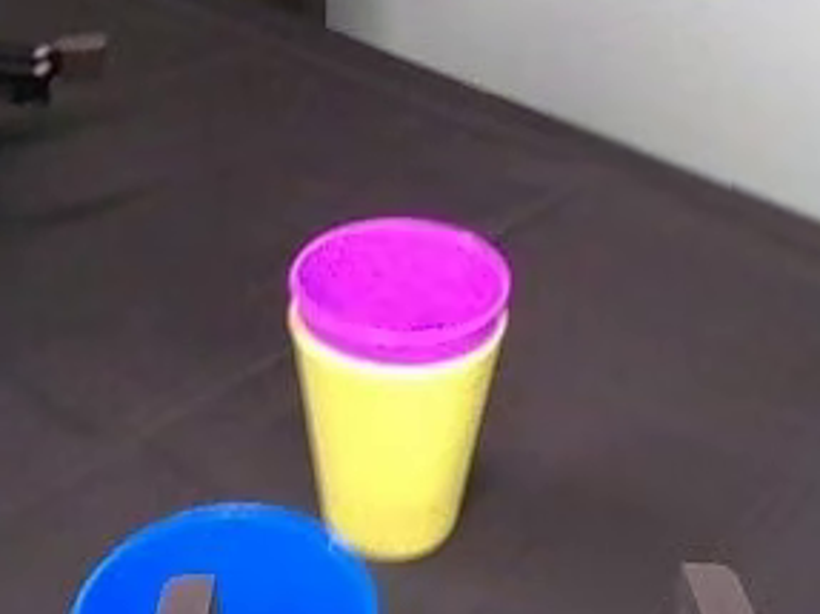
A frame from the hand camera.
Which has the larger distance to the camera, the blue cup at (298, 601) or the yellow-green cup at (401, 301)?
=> the yellow-green cup
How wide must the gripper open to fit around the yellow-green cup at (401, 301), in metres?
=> 0.054 metres
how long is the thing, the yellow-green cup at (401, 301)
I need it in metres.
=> 0.108 metres
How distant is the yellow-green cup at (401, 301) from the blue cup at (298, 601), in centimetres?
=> 11.7 centimetres
